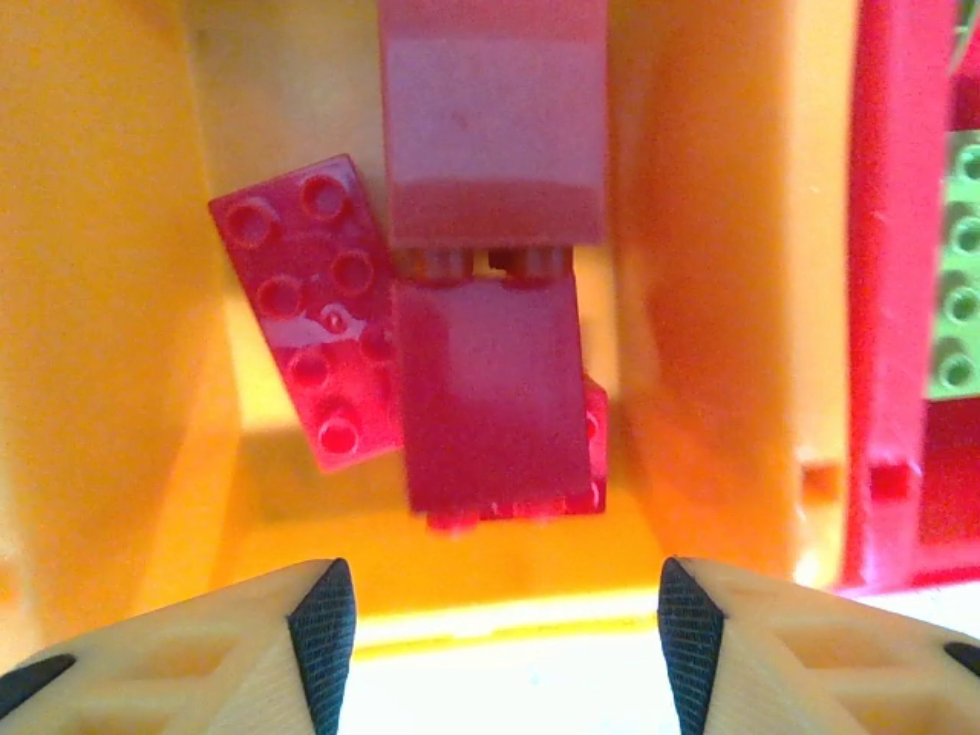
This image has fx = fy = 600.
lateral move to align with the yellow-orange bin near [138, 352]	Left 7 centimeters.
distance camera to the yellow-orange bin near [138, 352]	10 centimeters.
